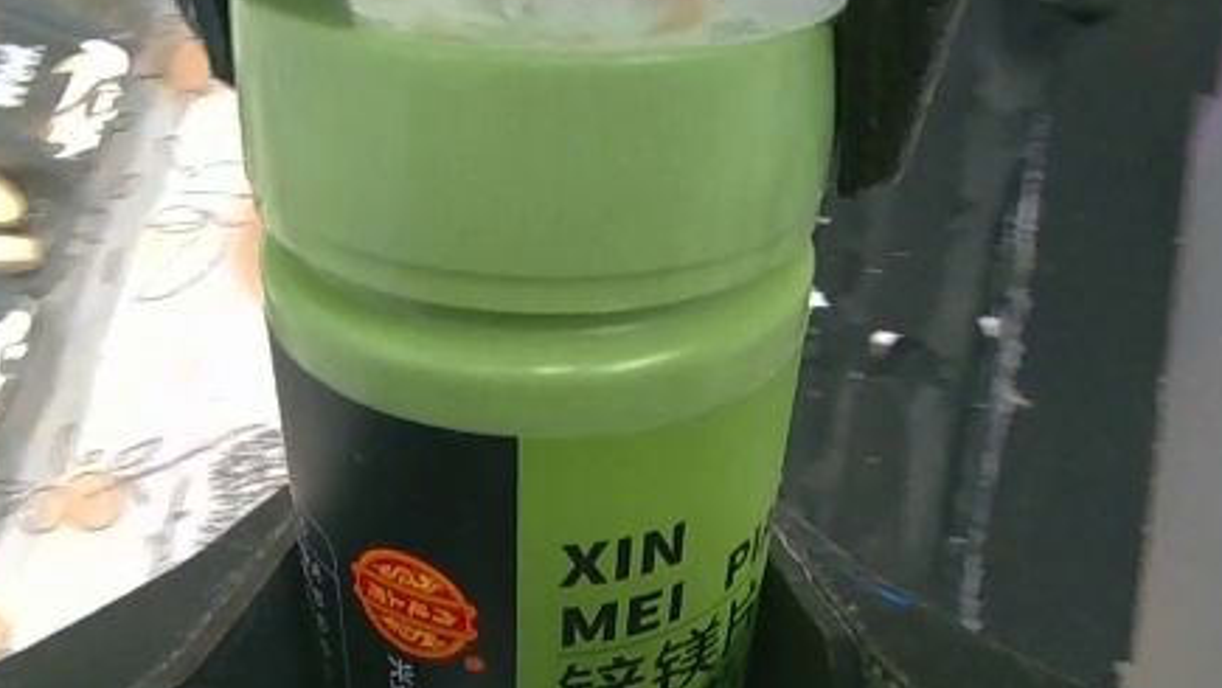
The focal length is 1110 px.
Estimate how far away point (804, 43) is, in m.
0.076
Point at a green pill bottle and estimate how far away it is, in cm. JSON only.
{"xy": [540, 127], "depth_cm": 7.1}
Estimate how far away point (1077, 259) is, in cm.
31.9
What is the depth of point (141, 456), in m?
0.242
